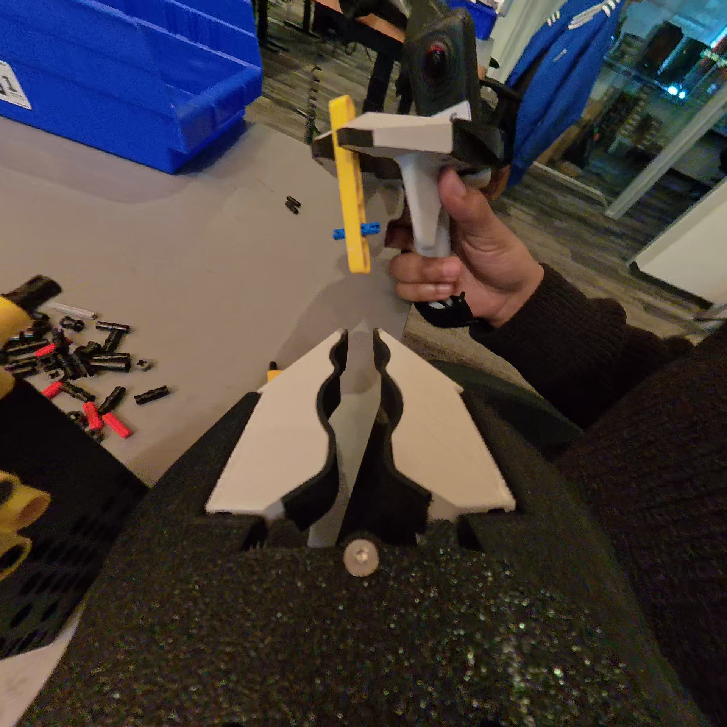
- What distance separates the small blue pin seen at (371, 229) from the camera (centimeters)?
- approx. 14.1 centimeters
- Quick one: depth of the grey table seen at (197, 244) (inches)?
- approx. 9.7 inches
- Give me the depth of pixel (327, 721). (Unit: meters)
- approx. 0.037 meters
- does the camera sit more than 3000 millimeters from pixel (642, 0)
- yes
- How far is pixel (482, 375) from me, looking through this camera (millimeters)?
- approx. 377 millimeters
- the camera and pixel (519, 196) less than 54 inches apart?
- no
